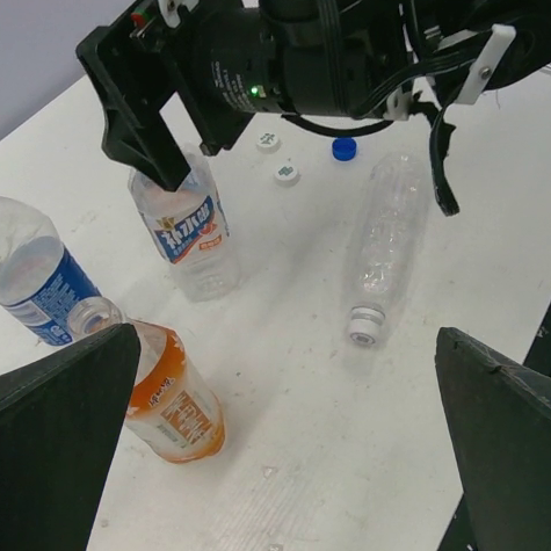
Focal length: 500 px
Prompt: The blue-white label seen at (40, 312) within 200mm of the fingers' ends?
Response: nope

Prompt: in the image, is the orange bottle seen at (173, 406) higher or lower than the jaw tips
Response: lower

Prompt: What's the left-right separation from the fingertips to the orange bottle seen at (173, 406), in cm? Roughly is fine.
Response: left: 8

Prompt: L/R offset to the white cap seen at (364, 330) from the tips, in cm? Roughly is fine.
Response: right: 6

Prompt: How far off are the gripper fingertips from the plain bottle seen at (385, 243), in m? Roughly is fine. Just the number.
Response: 0.41

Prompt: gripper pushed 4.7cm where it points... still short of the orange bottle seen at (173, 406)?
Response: yep

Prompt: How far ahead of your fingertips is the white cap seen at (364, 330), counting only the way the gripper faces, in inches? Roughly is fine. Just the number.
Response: 7

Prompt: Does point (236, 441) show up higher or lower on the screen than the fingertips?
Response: lower

